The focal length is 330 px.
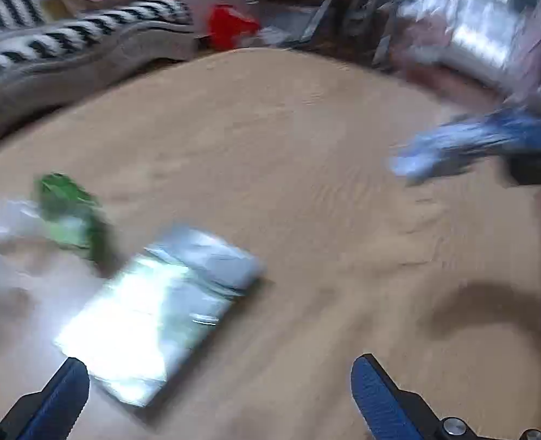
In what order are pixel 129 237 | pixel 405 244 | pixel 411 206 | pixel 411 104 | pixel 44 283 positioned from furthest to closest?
pixel 411 104, pixel 411 206, pixel 405 244, pixel 129 237, pixel 44 283

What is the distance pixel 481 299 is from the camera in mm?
197

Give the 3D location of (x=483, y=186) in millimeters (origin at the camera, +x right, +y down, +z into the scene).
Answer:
(230, -43, 307)

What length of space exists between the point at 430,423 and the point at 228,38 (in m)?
2.36

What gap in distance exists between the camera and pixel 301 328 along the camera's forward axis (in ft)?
0.55

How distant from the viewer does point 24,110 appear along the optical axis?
594 millimetres

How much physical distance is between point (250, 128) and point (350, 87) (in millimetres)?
214

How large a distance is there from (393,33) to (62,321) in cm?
152.1

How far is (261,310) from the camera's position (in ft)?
0.57

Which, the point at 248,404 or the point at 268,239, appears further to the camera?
the point at 268,239

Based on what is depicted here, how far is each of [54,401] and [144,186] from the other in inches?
7.52

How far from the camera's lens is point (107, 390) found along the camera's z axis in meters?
0.13

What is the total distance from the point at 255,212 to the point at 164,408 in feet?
0.46

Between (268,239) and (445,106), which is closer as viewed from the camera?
(268,239)

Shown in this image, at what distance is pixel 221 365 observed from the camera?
0.486 feet

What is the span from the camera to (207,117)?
332mm

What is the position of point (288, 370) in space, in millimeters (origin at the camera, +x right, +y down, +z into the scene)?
(11, 72, 150)

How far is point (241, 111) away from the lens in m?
0.35

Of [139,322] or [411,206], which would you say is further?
[411,206]

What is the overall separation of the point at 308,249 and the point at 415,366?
0.319 feet

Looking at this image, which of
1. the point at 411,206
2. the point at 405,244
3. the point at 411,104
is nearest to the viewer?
the point at 405,244

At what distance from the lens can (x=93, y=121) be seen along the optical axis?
0.32m

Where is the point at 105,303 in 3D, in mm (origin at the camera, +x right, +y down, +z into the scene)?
(-83, 41, 151)
